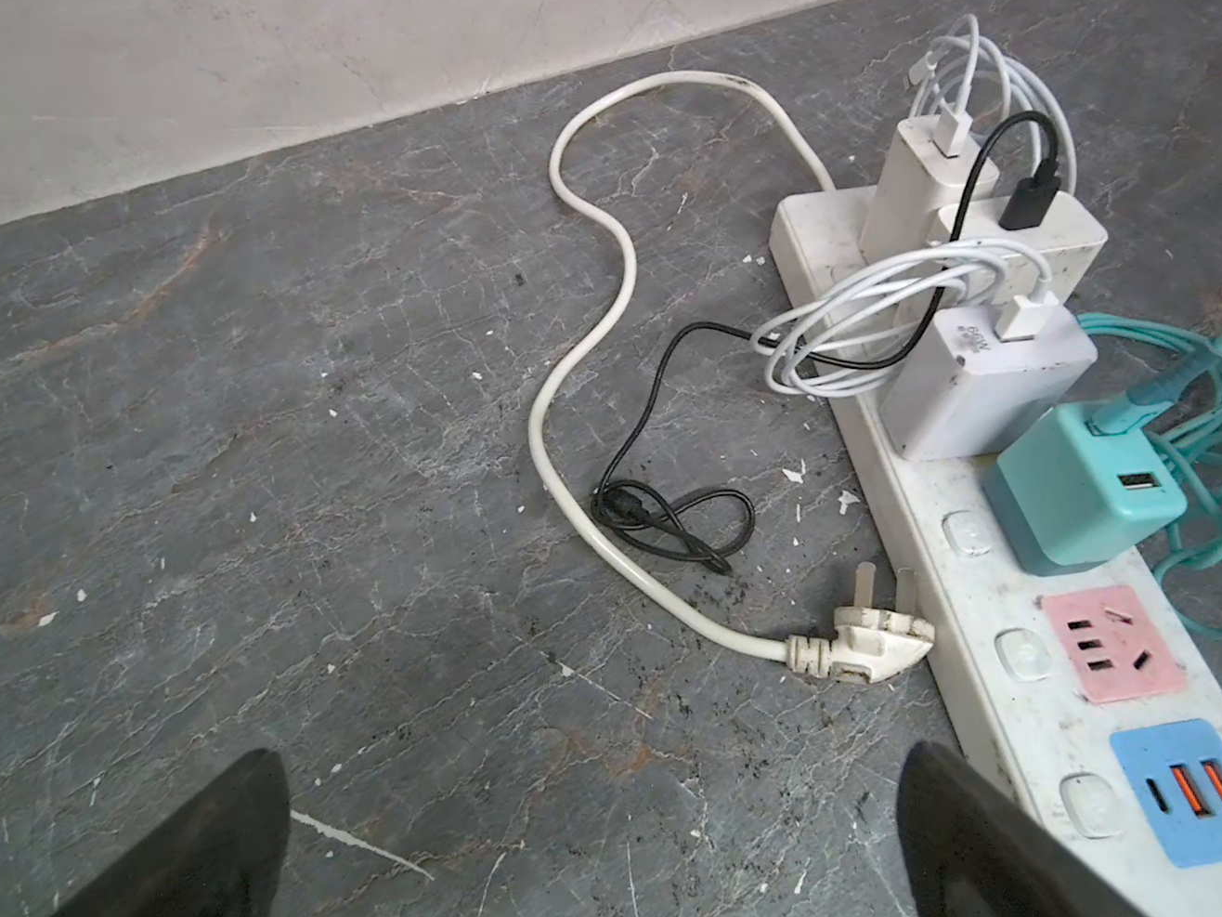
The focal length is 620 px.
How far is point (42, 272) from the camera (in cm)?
37.1
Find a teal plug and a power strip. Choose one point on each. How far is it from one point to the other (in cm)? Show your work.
Teal plug: at (1080, 490), depth ≈ 19.9 cm
Power strip: at (1142, 776), depth ≈ 19.4 cm
Difference across the image ≈ 8.4 cm
Depth difference = 19.9 - 19.4 = 0.5 cm
Distance = √(difference across the image² + depth difference²) = √(8.4² + 0.5²) = 8.4 cm
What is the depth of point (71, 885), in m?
0.215
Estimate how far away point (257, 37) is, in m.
0.397
